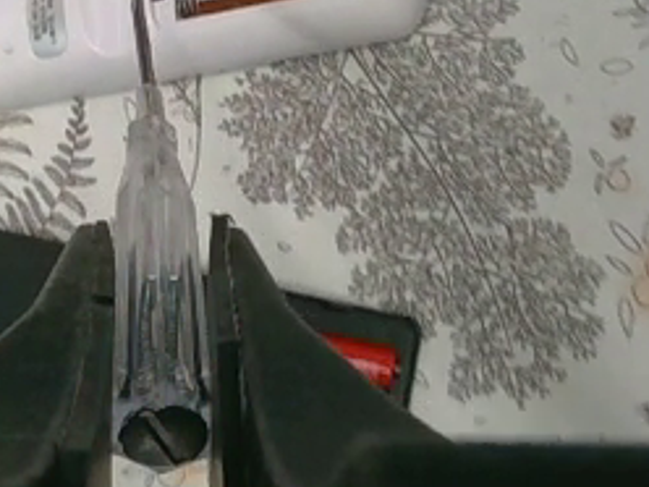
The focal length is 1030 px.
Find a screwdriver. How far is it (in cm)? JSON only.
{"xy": [160, 394], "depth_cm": 11.4}
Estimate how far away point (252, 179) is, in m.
0.295
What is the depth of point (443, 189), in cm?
27.5
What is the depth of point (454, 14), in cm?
28.3
